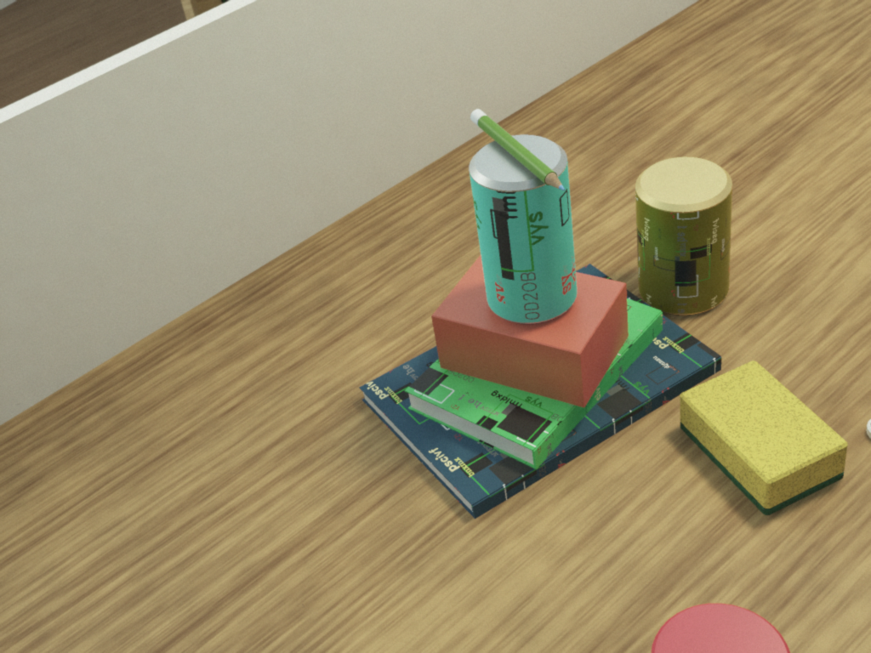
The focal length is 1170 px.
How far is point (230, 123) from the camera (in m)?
1.00
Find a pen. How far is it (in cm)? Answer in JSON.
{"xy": [516, 149], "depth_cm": 77.6}
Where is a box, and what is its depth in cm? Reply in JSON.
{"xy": [534, 350], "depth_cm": 83.2}
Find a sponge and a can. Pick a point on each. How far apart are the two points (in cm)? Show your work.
Sponge: pixel (762, 437), depth ≈ 79.8 cm
Can: pixel (524, 232), depth ≈ 78.4 cm
Offset in the image plane ≈ 21.4 cm
Depth offset = 79.8 - 78.4 = 1.4 cm
Distance = sqrt(offset in the image plane^2 + depth offset^2) = sqrt(21.4^2 + 1.4^2) = 21.4 cm
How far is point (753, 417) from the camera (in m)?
0.81
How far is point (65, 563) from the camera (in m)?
0.84
